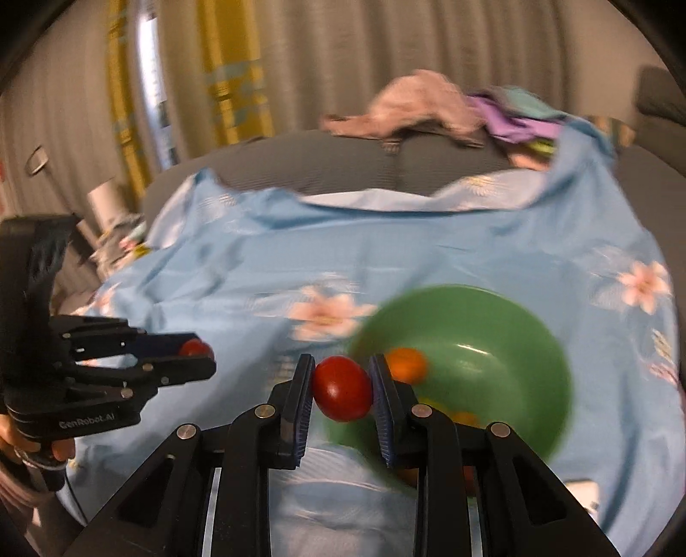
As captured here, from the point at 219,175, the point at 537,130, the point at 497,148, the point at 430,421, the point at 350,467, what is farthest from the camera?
the point at 219,175

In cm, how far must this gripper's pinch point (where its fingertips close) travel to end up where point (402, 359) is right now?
13.2

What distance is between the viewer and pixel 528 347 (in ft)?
0.690

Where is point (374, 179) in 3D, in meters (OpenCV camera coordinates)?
(0.072, -0.247, 0.531)

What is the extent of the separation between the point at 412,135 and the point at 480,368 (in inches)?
19.86

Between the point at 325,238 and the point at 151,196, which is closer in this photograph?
the point at 325,238

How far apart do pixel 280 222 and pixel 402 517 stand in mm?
568

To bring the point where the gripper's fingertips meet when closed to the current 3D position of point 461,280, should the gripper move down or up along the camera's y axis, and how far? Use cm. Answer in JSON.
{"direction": "up", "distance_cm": 5.7}

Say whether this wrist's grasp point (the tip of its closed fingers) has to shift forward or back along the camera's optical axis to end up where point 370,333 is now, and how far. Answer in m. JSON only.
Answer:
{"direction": "forward", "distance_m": 0.110}

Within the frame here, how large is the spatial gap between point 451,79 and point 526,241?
31.39 inches

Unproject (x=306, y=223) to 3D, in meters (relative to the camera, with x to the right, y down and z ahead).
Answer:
(-0.078, -0.158, 0.570)

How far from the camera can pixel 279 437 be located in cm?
7.1

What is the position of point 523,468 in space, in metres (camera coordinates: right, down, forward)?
(0.050, 0.048, 0.047)

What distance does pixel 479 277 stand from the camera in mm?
370

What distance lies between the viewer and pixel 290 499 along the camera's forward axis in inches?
6.91

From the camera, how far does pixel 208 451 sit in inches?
2.44

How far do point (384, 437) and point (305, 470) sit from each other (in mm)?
175

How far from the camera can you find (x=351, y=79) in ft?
2.345

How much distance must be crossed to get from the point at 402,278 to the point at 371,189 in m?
0.262

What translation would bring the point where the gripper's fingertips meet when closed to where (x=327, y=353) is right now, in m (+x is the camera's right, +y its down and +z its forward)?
(-0.017, 0.030, 0.161)

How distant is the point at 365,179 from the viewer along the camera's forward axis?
0.533 metres

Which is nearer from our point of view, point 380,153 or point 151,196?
point 380,153

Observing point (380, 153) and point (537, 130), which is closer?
point (537, 130)

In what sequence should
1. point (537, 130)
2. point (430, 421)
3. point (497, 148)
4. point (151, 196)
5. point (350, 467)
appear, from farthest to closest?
point (151, 196), point (497, 148), point (537, 130), point (350, 467), point (430, 421)

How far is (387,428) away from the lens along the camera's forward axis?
0.075m

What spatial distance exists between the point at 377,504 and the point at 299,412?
0.541ft

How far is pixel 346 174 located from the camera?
1.752ft
